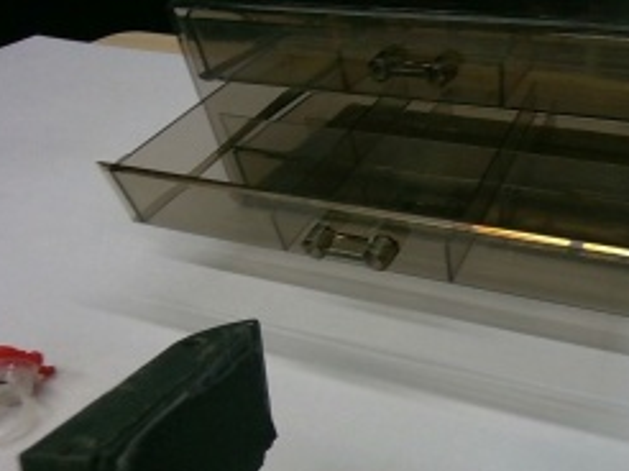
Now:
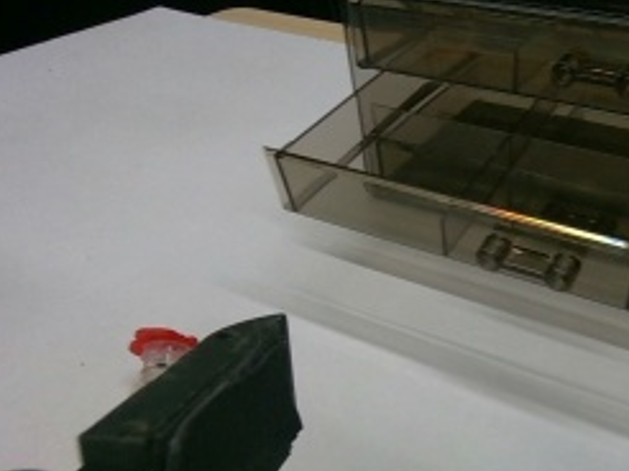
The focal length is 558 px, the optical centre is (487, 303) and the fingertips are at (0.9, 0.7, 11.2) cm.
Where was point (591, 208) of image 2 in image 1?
[441, 194]
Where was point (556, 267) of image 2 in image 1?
[372, 248]
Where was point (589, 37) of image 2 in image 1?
[402, 33]
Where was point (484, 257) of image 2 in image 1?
[309, 246]
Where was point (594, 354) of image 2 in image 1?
[440, 330]
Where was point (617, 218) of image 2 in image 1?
[462, 202]
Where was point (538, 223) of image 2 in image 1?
[359, 210]
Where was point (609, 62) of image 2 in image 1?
[422, 55]
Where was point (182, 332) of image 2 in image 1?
[24, 348]
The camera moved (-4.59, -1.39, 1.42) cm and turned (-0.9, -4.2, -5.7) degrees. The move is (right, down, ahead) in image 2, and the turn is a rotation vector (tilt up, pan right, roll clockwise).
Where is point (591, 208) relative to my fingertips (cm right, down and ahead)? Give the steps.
In image 1: (441, 194)
Lens distortion: small
Without the rotation = (441, 194) rotated by (0.9, 4.2, 5.7) degrees = (493, 183)
Shift in x = 493 − 591 = -98 px
Pixels from centre = 493 − 487 = 6 px
Depth = (focal length × move right − pixels from centre × move ahead) / shift = (558 × (-4.59) − 6 × 1.42) / (-98) = (-2561.22 − 8.52) / (-98) = -2569.74 / (-98) = 26.2 cm
Right of the camera = (x − centre x) × depth / focal length = (591 − 487) × 26.2 / 558 = 4.9 cm
Down from the camera = (y − centre y) × depth / focal length = (208 − 303) × 26.2 / 558 = -4.5 cm
From the fingertips = (right, down, depth) − fingertips = (4.9, -4.5, 26.2) − (0.9, 0.7, 11.2) = (4.0, -5.2, 15.0) cm
Between the fingers? no
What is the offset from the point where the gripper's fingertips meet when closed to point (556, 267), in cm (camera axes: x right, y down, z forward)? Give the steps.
In image 1: (372, 248)
Lens distortion: small
Without the rotation = (372, 248) rotated by (0.9, 4.2, 5.7) degrees = (420, 231)
Shift in x = 420 − 556 = -136 px
Pixels from centre = 420 − 487 = -67 px
Depth = (focal length × move right − pixels from centre × move ahead) / shift = (558 × (-4.59) − (-67) × 1.42) / (-136) = (-2561.22 − (-95.14)) / (-136) = -2466.08 / (-136) = 18.1 cm
Right of the camera = (x − centre x) × depth / focal length = (556 − 487) × 18.1 / 558 = 2.2 cm
Down from the camera = (y − centre y) × depth / focal length = (267 − 303) × 18.1 / 558 = -1.2 cm
From the fingertips = (right, down, depth) − fingertips = (2.2, -1.2, 18.1) − (0.9, 0.7, 11.2) = (1.3, -1.9, 6.9) cm
Between the fingers? no
